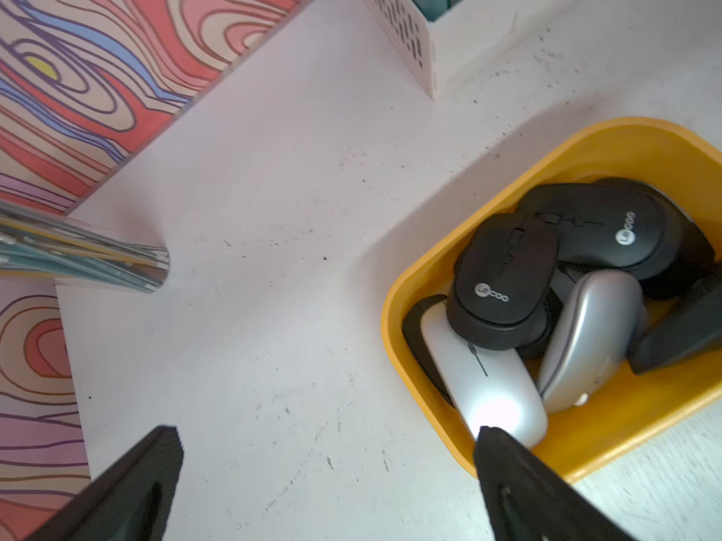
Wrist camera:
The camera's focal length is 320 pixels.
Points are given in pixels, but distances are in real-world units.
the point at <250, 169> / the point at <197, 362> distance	23.4 cm.
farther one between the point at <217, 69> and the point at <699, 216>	The point at <217, 69>.
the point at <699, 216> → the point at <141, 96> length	60.7 cm.
